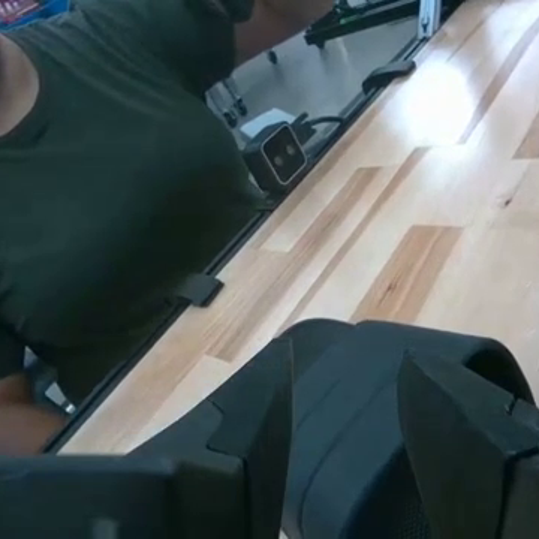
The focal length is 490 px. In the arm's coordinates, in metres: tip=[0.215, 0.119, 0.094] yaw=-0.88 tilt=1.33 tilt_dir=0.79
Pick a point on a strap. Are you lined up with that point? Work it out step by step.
Strap: pixel (375, 360)
Going straight down, the gripper lands: below the image
Error right in the image ≈ -0.003 m
Error up in the image ≈ 0.051 m
Image right, in the arm's axes = (cos(yaw), sin(yaw)) = (cos(-0.88), sin(-0.88)) = (0.637, -0.771)
Image up, in the arm's axes = (-sin(yaw), cos(yaw)) = (0.771, 0.637)
Move = error right × image right + error up × image up = -0.003 × (0.637, -0.771) + 0.051 × (0.771, 0.637) = (0.037, 0.035) m
New position = tip + move = (0.215, 0.119) + (0.037, 0.035) = (0.252, 0.154) m
Distance to move = √(0.037² + 0.035²) = 0.051 m
Lined up (within 0.02 m)? 0.051 ≥ 0.02, so no
